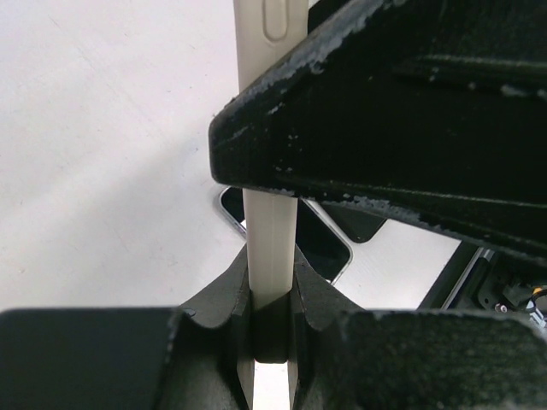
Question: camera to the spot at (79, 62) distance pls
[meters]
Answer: Maybe 0.329 meters.

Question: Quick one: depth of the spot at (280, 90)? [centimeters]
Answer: Maybe 5.1 centimeters.

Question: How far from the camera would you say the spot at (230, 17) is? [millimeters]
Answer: It's roughly 404 millimeters from the lens.

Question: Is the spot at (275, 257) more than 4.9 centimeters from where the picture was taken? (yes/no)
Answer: Yes

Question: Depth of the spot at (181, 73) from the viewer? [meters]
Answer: Close to 0.364 meters.

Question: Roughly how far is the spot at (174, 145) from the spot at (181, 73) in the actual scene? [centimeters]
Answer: 8.7 centimeters

